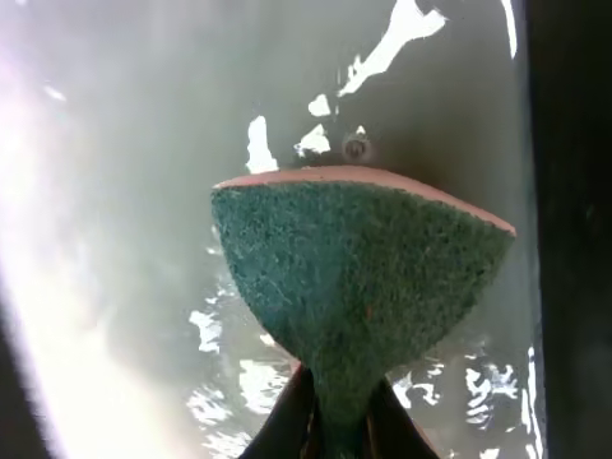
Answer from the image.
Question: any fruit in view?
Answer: No, none visible

Question: Camera distance of the green scouring sponge at pixel <355, 281>, in cm?
Answer: 7.5 cm

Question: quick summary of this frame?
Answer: A green sponge with a pinkish layer is pinched at the bottom of the view, over a shiny pale surface with dark areas at the sides.

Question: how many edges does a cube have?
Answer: 12 edges

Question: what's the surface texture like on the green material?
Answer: It looks rough and fibrous, with fine lighter flecks all over.

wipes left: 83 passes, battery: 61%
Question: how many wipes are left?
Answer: 83 passes

Question: What's the depth of the point at <347, 38> in this frame, in cm?
Answer: 10.9 cm

